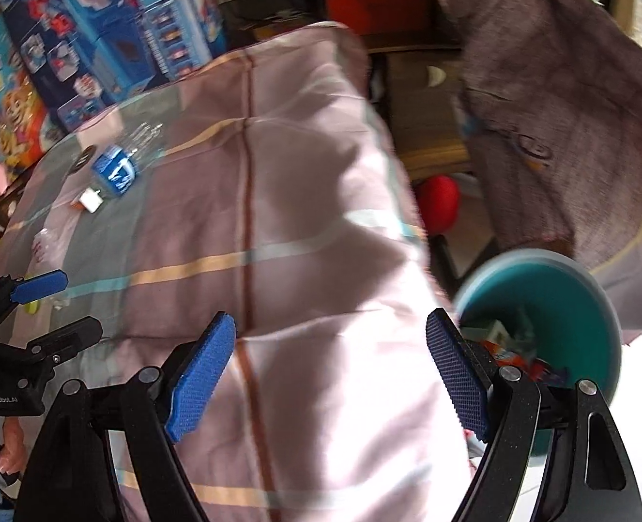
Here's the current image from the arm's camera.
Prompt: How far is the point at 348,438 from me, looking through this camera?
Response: 0.158 m

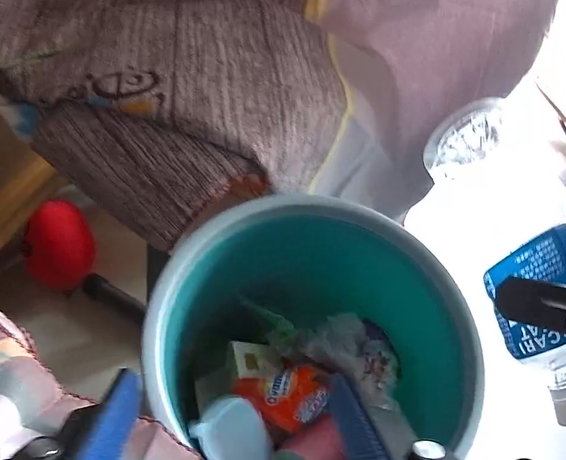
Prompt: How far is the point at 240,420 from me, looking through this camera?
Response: 0.251 m

